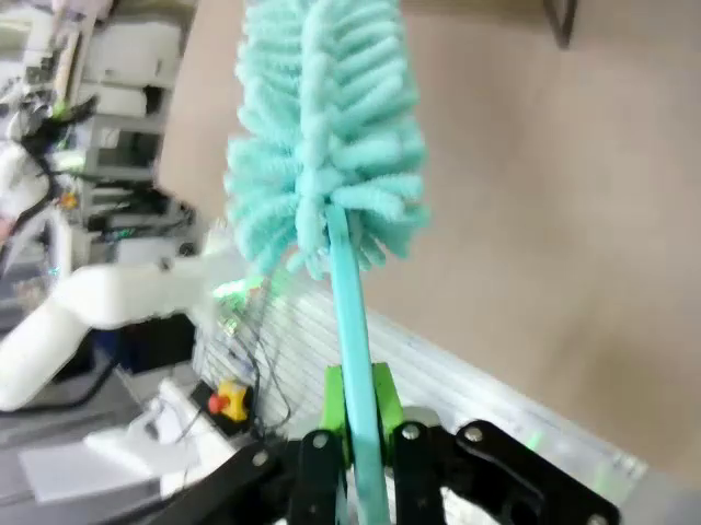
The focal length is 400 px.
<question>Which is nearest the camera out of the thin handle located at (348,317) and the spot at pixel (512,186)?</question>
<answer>thin handle located at (348,317)</answer>
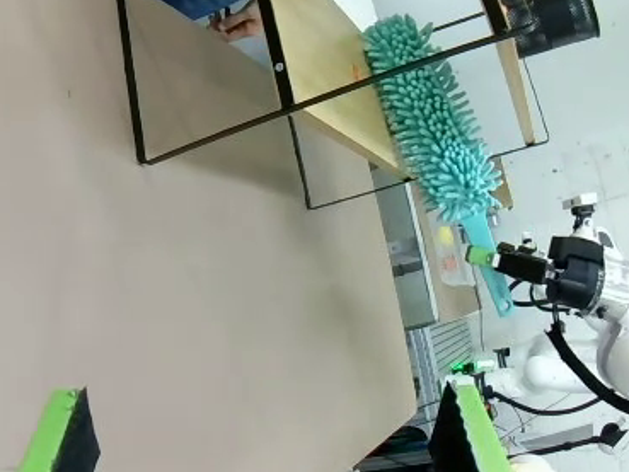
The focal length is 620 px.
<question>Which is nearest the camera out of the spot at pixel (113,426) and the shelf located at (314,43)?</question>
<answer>spot at pixel (113,426)</answer>
